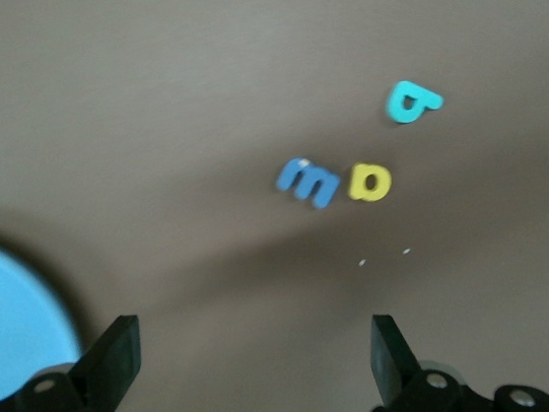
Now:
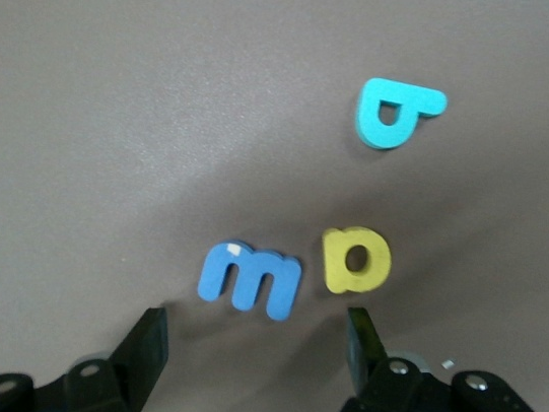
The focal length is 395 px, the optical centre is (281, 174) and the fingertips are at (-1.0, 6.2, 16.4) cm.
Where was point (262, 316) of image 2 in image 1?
[310, 204]
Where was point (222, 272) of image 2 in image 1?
[294, 175]
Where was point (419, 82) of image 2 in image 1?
[429, 88]
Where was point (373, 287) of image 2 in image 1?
[377, 199]
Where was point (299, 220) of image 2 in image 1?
[343, 154]
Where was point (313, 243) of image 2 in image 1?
[348, 168]
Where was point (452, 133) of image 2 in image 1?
[441, 121]
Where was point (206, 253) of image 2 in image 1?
[285, 162]
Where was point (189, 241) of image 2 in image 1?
[276, 153]
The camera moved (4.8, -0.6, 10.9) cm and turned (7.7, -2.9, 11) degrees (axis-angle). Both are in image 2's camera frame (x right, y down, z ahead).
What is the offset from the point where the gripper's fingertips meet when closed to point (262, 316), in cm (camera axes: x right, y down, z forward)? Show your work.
In image 1: (310, 204)
Lens distortion: small
Without the rotation = (310, 204) rotated by (-7.7, 2.9, -11) degrees = (341, 250)
Parallax in x = 341 − 262 = 79 px
Pixels from centre = 341 − 281 = 60 px
Depth = (focal length × move right − pixels from centre × move ahead) / parallax = (395 × 4.8 − 60 × 10.9) / 79 = (1896 − 654) / 79 = 1242 / 79 = 15.7 cm
Right of the camera = (x − centre x) × depth / focal length = (262 − 281) × 15.7 / 395 = -0.8 cm
Down from the camera = (y − centre y) × depth / focal length = (316 − 174) × 15.7 / 395 = 5.6 cm
Offset = (right, down, depth) − fingertips = (-0.8, 5.6, 15.7) − (-1.0, 6.2, 16.4) = (0.2, -0.6, -0.7) cm
Between the fingers? yes
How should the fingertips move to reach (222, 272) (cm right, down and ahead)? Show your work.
In image 1: (294, 175)
Lens distortion: small
Without the rotation = (294, 175) rotated by (-7.7, 2.9, -11) degrees = (319, 224)
Parallax in x = 319 − 222 = 97 px
Pixels from centre = 319 − 281 = 38 px
Depth = (focal length × move right − pixels from centre × move ahead) / parallax = (395 × 4.8 − 38 × 10.9) / 97 = (1896 − 414.2) / 97 = 1481.8 / 97 = 15.3 cm
Right of the camera = (x − centre x) × depth / focal length = (222 − 281) × 15.3 / 395 = -2.3 cm
Down from the camera = (y − centre y) × depth / focal length = (272 − 174) × 15.3 / 395 = 3.8 cm
Offset = (right, down, depth) − fingertips = (-2.3, 3.8, 15.3) − (-1.0, 6.2, 16.4) = (-1.3, -2.4, -1.1) cm
Between the fingers? no
